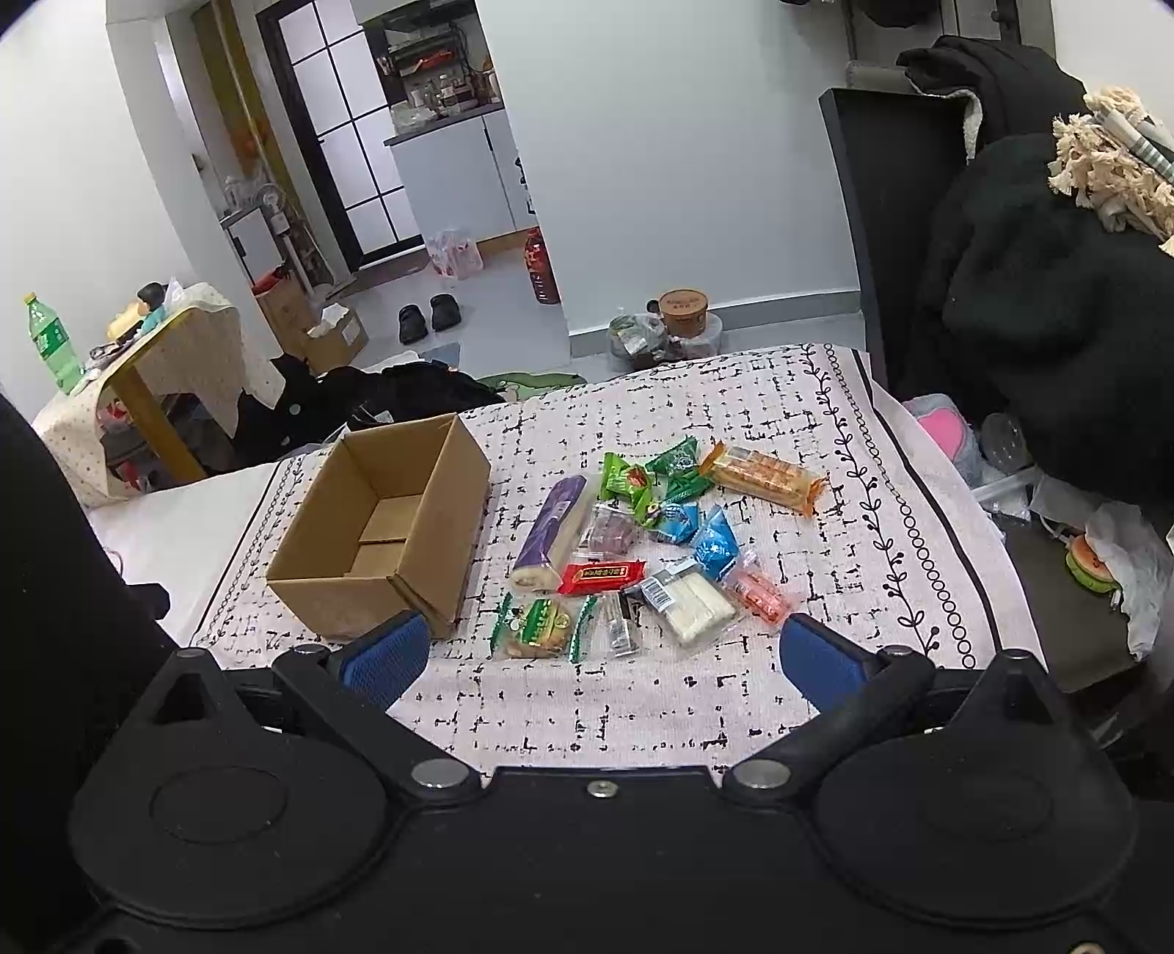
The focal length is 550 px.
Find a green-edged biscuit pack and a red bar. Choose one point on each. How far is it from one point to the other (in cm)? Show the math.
Green-edged biscuit pack: at (538, 628), depth ≈ 41.3 cm
Red bar: at (602, 577), depth ≈ 43.6 cm
Difference in the image plane ≈ 6.1 cm
Depth difference = 43.6 − 41.3 = 2.3 cm
Total distance = √(difference in the image plane² + depth difference²) = √(6.1² + 2.3²) = 6.5 cm
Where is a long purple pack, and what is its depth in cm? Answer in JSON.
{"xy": [551, 533], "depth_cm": 46.8}
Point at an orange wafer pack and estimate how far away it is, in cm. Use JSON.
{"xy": [764, 476], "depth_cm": 44.8}
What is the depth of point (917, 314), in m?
0.438
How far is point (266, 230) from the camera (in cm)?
240.5
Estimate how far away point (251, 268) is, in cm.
230.0
